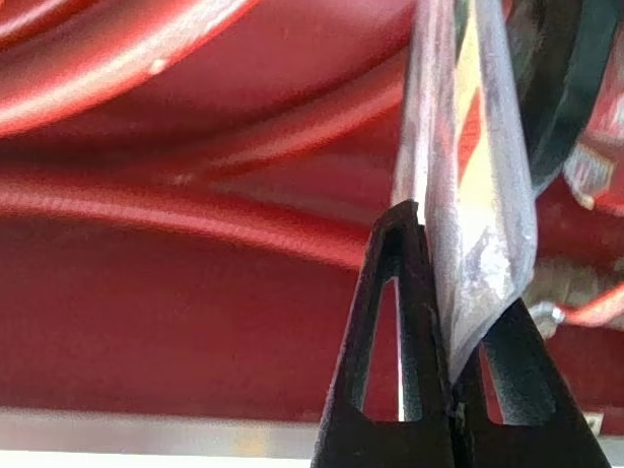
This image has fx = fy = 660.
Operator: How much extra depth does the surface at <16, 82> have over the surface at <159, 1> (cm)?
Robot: 3.7 cm.
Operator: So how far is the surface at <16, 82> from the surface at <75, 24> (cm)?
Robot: 2.8 cm.
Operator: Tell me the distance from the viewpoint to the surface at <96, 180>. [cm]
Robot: 30.8 cm.
